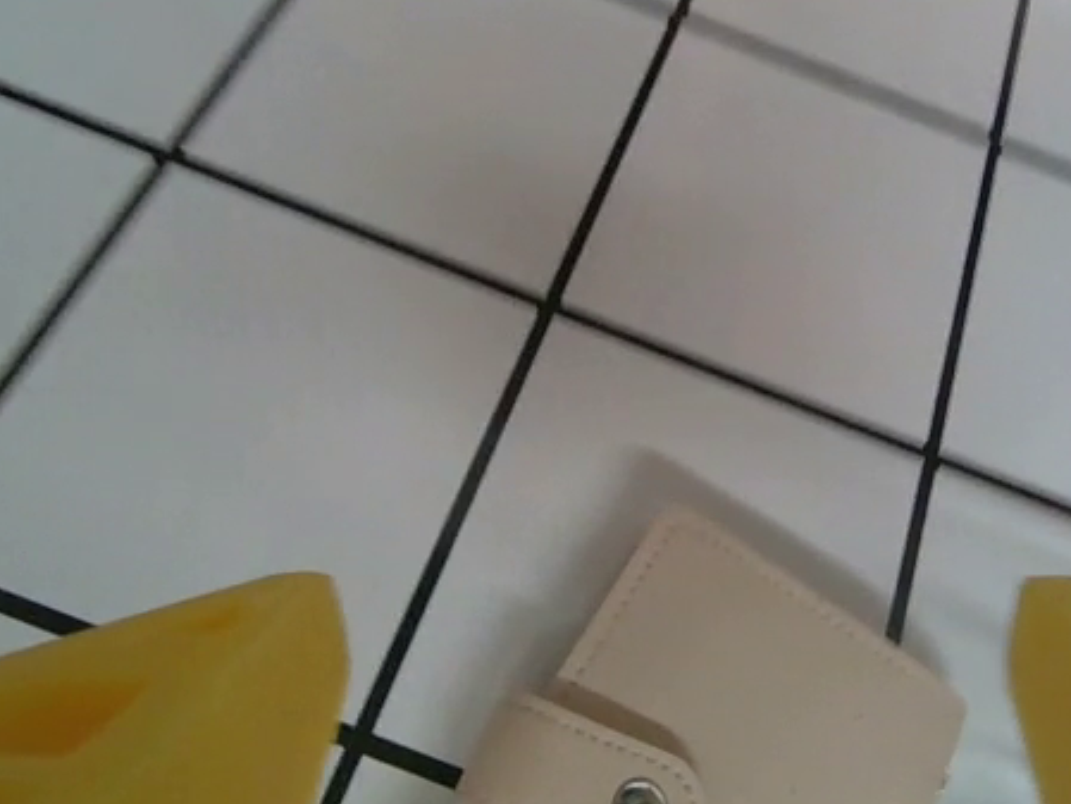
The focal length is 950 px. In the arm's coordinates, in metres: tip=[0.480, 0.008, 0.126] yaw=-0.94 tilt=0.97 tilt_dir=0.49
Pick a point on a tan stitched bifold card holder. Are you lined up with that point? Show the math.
Tan stitched bifold card holder: pixel (723, 709)
Going straight down, the gripper lands at: (561, 696)
Error right in the picture: about 0.035 m
Error up in the picture: about -0.002 m
Picture right, in the arm's axes = (cos(yaw), sin(yaw)) = (cos(-0.94), sin(-0.94)) = (0.590, -0.808)
Picture up, in the arm's axes = (-sin(yaw), cos(yaw)) = (0.808, 0.590)
Move = error right * picture right + error up * picture up = 0.035 * (0.590, -0.808) + (-0.002) * (0.808, 0.590) = (0.019, -0.029) m
Target = tip + move = (0.480, 0.008) + (0.019, -0.029) = (0.499, -0.021) m
Distance to move = sqrt(0.019^2 + (-0.029)^2) = 0.035 m
Lined up (within 0.02 m)? 0.035 >= 0.02, so no
